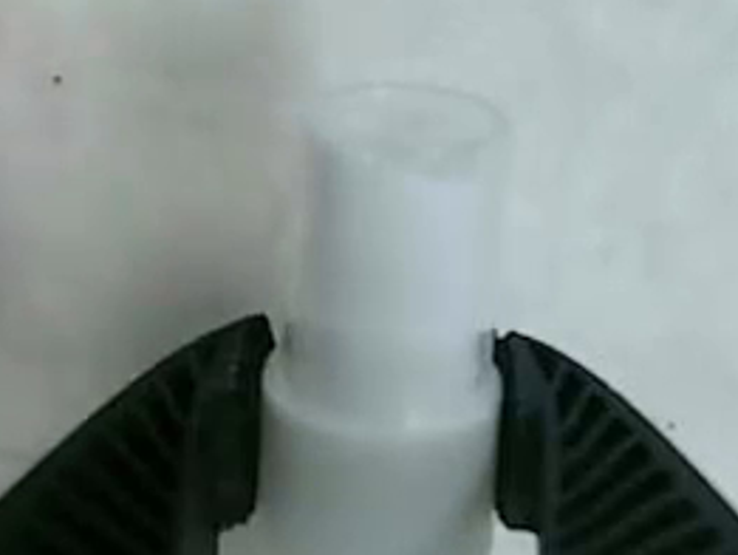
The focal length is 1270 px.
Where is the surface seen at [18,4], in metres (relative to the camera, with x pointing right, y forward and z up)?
(-0.047, 0.173, 0.037)

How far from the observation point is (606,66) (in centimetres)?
17.6

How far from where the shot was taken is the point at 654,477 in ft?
0.38

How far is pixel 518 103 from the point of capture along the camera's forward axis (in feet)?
0.58

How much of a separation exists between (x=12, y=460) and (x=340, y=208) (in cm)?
7.3

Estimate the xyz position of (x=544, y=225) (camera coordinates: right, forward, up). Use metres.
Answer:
(0.024, 0.176, 0.007)

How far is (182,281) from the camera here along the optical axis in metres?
0.17

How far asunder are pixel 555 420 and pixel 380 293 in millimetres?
21

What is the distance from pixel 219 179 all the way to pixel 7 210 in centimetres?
2.8

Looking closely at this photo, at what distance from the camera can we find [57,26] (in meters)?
0.17

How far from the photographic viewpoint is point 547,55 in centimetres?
17.6

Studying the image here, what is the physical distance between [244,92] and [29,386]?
0.160ft

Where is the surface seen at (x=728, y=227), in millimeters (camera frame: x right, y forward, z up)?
(50, 176, 7)

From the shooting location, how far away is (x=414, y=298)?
12.4cm

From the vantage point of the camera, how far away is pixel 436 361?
4.99 inches

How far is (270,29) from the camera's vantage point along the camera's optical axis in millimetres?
175
